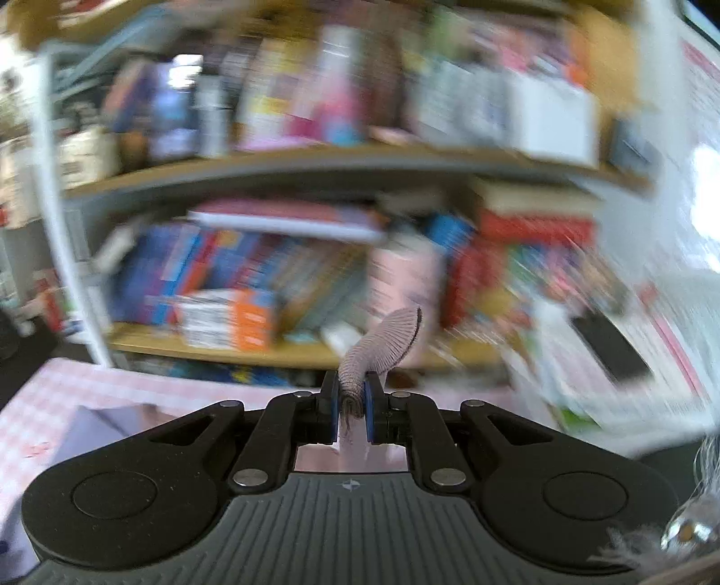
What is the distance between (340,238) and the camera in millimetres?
371

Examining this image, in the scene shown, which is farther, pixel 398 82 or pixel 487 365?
pixel 487 365

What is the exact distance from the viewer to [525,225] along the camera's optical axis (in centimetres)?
44.4

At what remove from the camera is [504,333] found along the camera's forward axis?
0.48 meters

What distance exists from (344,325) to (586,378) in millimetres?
350

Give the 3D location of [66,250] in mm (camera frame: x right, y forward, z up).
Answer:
(-474, 416, 83)

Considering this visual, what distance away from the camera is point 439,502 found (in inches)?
2.00

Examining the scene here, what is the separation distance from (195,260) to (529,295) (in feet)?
1.73

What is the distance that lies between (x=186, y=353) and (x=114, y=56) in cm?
50.5

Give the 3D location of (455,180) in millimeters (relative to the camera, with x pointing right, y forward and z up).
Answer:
(175, 503, 194)

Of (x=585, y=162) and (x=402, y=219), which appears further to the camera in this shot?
(x=402, y=219)

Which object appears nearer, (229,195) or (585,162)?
(585,162)

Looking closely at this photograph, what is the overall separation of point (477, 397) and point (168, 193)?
616 millimetres

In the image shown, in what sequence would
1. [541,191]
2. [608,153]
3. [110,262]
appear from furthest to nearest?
[110,262], [541,191], [608,153]

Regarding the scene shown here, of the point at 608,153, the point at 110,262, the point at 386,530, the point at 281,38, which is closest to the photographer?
the point at 386,530

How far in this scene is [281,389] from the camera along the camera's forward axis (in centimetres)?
48.7

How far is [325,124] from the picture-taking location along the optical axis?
1.252 ft

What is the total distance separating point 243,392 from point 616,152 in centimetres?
62.6

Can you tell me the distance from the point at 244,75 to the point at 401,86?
0.22 m

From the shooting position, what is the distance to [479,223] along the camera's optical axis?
467 millimetres

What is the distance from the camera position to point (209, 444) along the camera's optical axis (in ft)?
0.21

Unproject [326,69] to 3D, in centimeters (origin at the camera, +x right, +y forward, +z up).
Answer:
(-2.7, 34.2, 28.1)

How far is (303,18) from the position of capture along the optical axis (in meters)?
0.33
